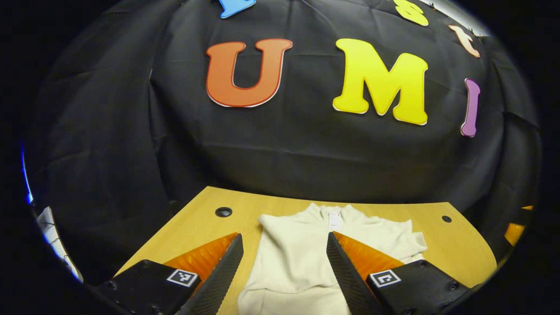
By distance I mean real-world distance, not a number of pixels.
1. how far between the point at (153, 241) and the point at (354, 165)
62.5 cm
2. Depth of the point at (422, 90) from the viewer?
36.9 cm
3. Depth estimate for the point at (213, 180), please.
60.2 cm
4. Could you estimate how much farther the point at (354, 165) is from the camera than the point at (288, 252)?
16.1 cm
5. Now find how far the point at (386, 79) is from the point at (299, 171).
41.0 cm
